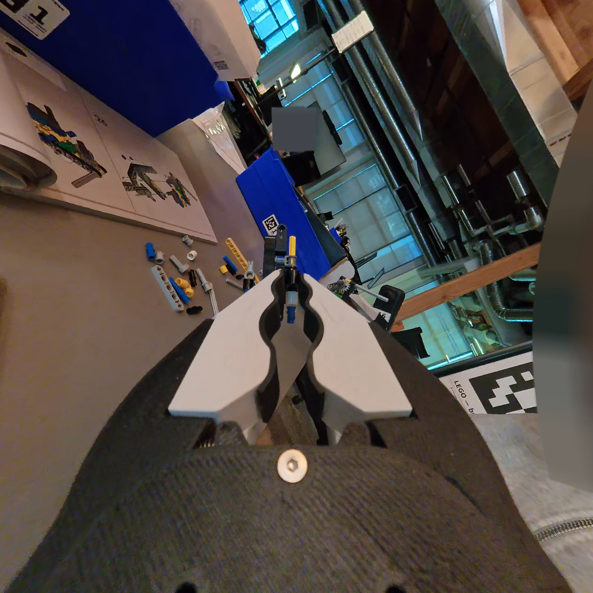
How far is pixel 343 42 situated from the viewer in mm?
2248

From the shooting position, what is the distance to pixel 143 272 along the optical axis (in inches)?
7.14

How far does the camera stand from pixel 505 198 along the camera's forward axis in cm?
339.1

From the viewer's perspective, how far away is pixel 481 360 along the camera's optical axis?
2.189ft

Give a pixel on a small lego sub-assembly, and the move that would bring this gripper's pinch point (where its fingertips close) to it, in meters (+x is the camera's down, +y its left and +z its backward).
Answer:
(290, 256), offset (-0.010, 0.004, -0.002)

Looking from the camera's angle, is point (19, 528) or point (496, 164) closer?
point (19, 528)

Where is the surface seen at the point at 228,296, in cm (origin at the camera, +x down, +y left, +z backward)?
(-0.1, 7.7, -28.1)

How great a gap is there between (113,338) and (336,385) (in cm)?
13.3

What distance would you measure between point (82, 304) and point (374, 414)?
0.153 metres

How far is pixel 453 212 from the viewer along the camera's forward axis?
4.541 m

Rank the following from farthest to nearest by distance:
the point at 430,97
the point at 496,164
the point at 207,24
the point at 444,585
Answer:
the point at 430,97 > the point at 496,164 > the point at 207,24 > the point at 444,585

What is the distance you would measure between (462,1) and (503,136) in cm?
154.7

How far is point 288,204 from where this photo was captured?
506 mm

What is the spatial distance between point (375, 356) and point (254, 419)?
41mm

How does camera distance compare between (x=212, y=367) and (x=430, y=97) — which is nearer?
(x=212, y=367)

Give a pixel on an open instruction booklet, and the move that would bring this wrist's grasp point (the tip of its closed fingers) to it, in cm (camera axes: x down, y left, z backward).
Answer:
(112,154), offset (-10.1, 15.0, -5.0)

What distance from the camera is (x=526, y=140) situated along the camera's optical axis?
2.108 m

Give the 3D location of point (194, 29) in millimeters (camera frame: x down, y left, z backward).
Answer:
(-212, 81, -197)

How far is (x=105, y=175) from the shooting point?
0.184m
